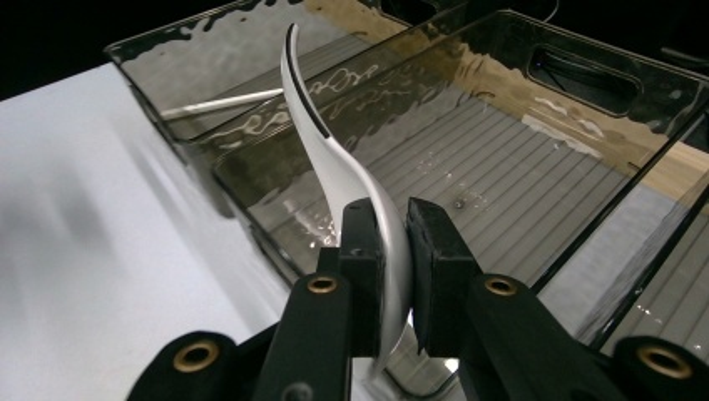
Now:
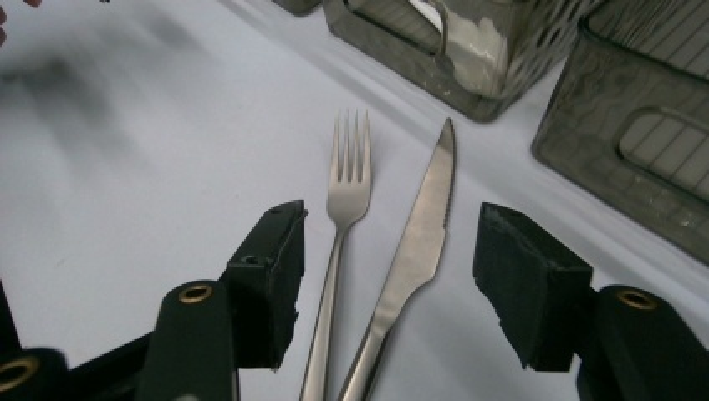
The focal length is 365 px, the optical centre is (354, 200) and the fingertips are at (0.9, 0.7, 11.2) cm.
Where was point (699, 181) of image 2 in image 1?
out of view
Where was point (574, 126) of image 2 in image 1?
out of view
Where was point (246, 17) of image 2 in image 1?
[172, 211]
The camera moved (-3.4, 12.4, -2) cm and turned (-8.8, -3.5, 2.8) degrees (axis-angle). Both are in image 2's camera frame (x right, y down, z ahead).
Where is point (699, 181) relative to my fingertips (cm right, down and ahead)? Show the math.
In image 1: out of view, so can't triangulate
Depth ≈ 17.5 cm
Right of the camera ≈ 16.7 cm
Down from the camera ≈ -0.9 cm
From the fingertips = (right, down, depth) − fingertips = (16.7, -0.9, 17.5) − (0.9, 0.7, 11.2) = (15.8, -1.6, 6.3) cm
Between the fingers? no
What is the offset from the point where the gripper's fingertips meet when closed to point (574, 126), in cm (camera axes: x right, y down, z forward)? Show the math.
In image 1: out of view, so can't triangulate
Depth ≈ 16.1 cm
Right of the camera = (x − centre x) × depth ÷ focal length = (574 − 354) × 16.1 ÷ 365 = 9.7 cm
Down from the camera = (y − centre y) × depth ÷ focal length = (126 − 200) × 16.1 ÷ 365 = -3.3 cm
From the fingertips = (right, down, depth) − fingertips = (9.7, -3.3, 16.1) − (0.9, 0.7, 11.2) = (8.8, -4.0, 4.9) cm
Between the fingers? no
